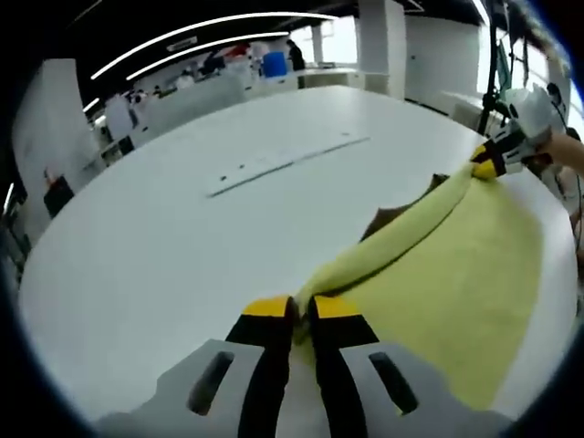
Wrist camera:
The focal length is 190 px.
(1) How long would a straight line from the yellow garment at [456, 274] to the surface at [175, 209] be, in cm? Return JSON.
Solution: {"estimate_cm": 32.5}
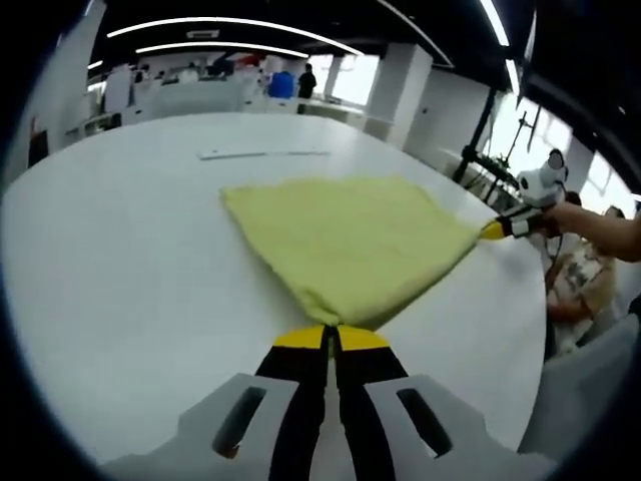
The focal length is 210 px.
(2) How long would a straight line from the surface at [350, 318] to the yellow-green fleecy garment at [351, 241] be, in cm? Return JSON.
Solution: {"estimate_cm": 9.2}
